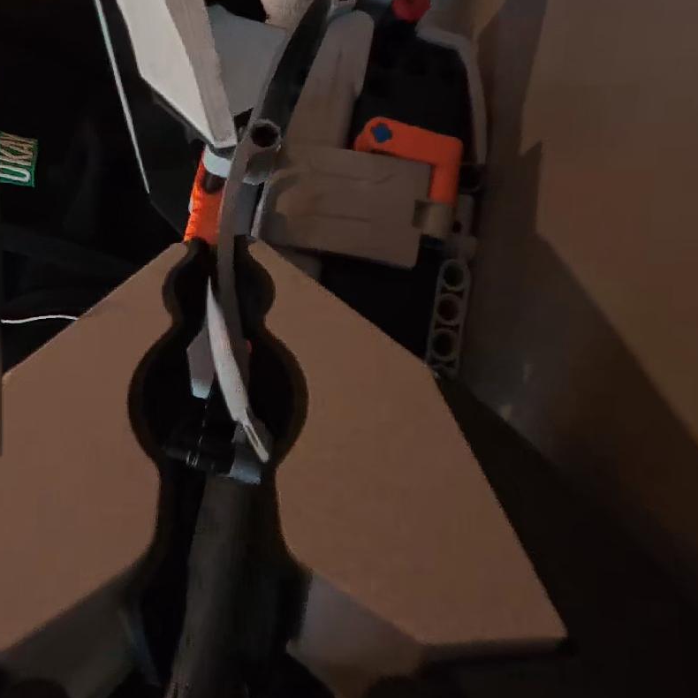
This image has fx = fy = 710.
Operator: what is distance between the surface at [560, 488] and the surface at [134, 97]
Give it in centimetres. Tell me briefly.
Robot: Around 17.2 centimeters.
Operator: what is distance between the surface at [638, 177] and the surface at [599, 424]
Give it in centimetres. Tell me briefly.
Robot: Around 3.9 centimeters.
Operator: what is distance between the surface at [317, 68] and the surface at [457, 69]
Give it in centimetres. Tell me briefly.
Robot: Around 3.4 centimeters.
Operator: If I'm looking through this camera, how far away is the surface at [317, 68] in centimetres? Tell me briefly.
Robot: Approximately 15.7 centimeters.
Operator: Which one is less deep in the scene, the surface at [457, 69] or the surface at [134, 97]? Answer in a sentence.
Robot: The surface at [457, 69] sits closer.
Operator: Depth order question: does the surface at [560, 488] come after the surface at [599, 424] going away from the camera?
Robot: No
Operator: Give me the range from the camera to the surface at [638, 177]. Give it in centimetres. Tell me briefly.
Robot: 11.8 centimeters from the camera.
